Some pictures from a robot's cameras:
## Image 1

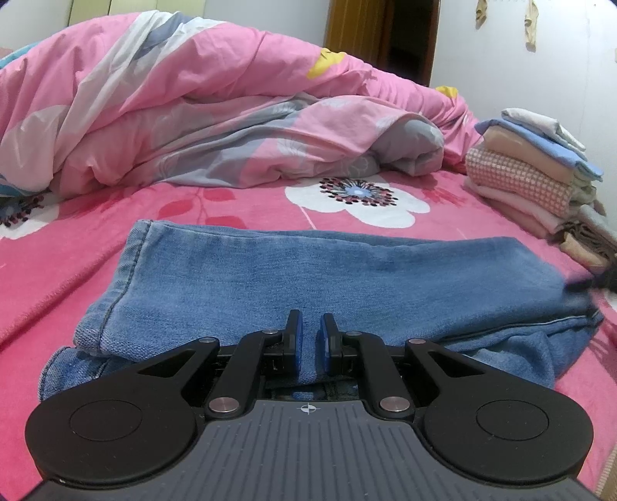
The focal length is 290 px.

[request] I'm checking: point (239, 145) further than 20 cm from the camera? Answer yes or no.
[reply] yes
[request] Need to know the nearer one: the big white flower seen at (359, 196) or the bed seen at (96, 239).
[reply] bed
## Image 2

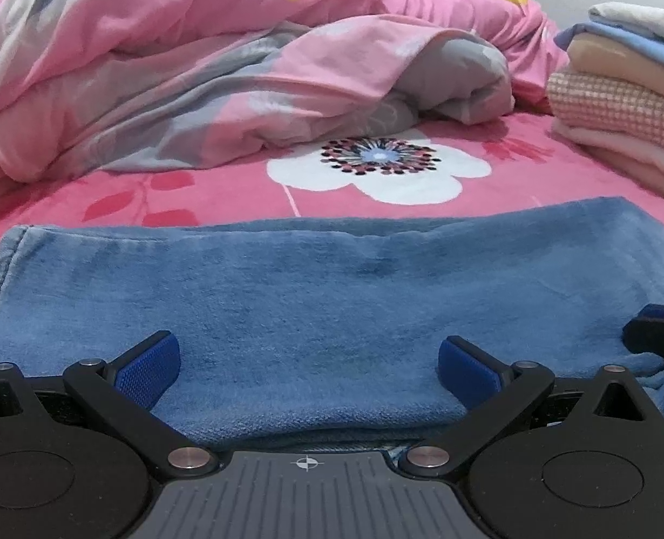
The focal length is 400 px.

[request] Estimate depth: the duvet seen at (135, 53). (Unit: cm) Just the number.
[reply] 34.7
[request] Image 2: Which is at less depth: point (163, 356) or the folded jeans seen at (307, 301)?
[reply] point (163, 356)
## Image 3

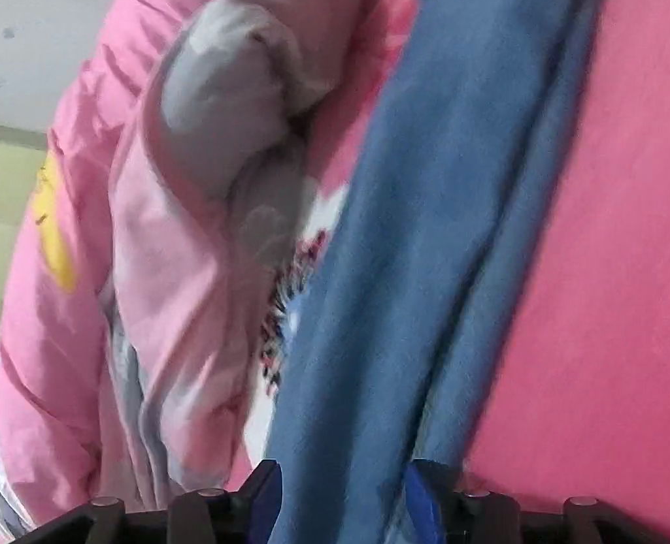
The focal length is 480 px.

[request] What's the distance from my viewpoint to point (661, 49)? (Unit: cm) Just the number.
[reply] 11.7
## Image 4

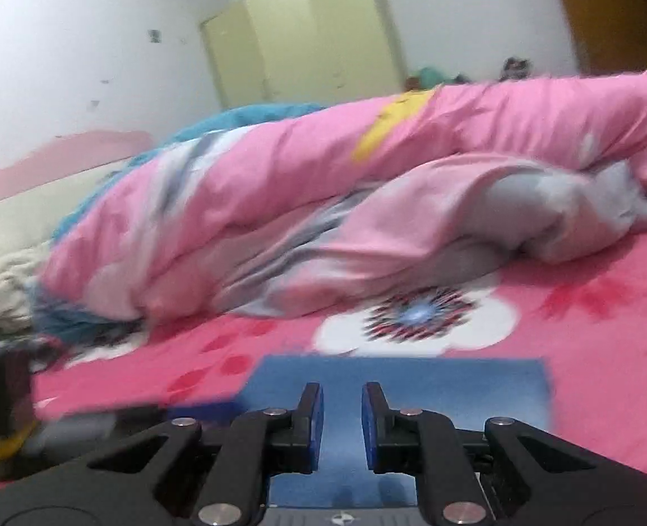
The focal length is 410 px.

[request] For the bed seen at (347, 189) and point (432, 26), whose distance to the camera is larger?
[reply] point (432, 26)
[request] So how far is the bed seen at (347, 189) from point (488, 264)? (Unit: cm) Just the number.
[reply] 22.3
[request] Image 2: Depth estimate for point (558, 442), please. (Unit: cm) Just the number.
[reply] 5.9
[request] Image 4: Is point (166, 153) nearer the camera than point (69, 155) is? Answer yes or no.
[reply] yes
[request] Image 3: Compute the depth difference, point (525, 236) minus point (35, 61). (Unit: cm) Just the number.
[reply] -176.9
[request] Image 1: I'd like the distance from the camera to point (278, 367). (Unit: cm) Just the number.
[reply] 9.7
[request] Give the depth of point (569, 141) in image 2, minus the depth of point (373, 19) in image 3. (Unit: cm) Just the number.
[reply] 18.7
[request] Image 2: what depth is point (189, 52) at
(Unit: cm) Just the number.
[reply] 37.9
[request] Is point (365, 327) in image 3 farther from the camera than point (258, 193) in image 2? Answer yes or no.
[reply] no
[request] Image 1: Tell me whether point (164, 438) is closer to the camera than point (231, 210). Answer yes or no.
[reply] yes
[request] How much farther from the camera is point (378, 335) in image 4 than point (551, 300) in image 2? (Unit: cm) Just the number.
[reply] 29.5
